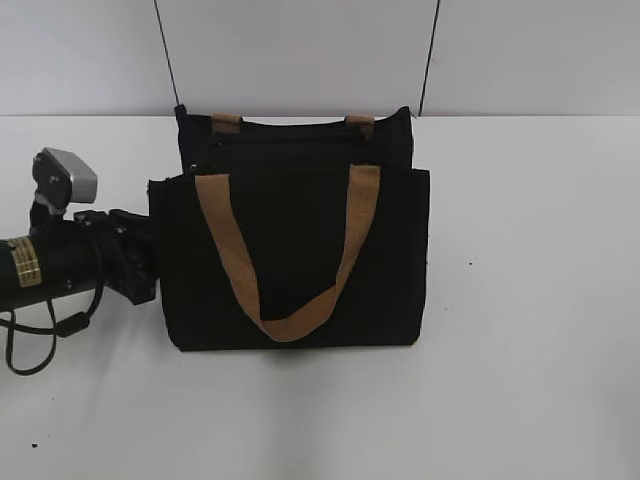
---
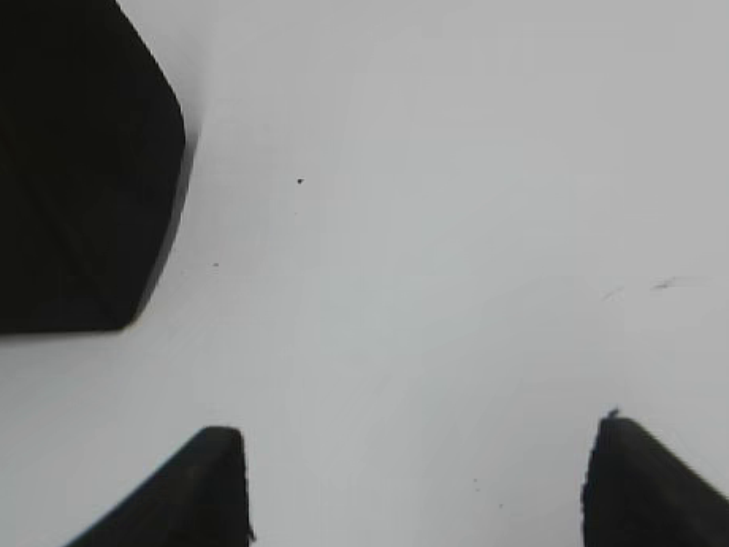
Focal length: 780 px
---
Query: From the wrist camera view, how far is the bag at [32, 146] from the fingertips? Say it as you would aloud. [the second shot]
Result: Twenty-nine centimetres
